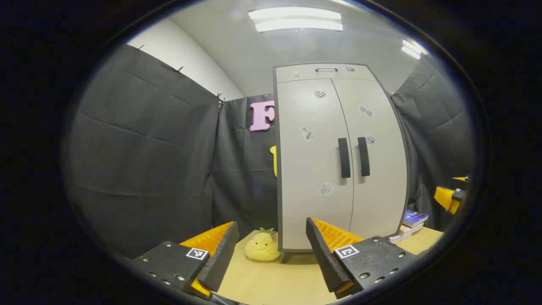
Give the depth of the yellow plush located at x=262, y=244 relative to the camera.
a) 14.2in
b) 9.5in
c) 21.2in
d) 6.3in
c) 21.2in

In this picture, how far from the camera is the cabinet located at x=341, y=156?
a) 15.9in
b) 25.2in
a) 15.9in

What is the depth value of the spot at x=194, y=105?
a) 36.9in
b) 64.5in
a) 36.9in

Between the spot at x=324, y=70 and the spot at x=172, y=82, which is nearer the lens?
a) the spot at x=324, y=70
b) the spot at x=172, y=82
a) the spot at x=324, y=70

